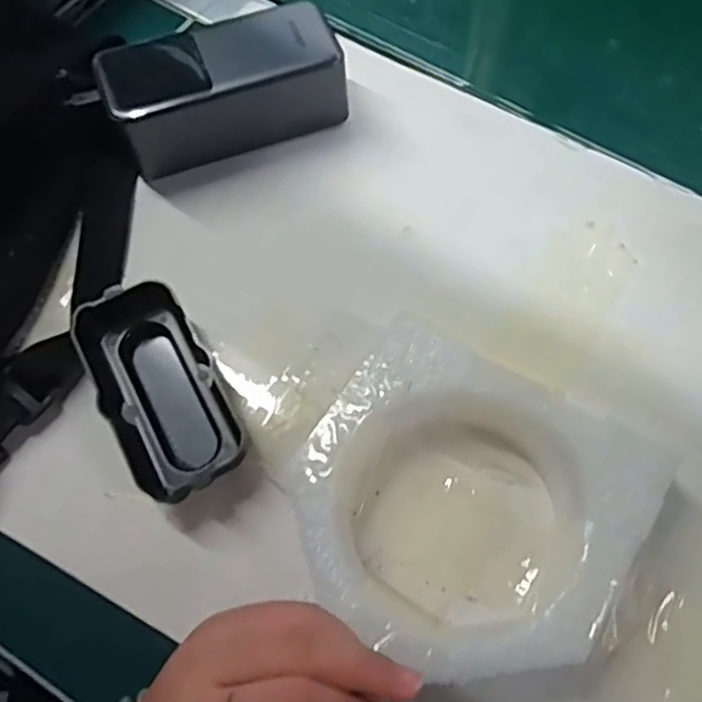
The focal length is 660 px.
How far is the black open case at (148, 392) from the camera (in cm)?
32.0
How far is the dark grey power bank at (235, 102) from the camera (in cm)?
38.0
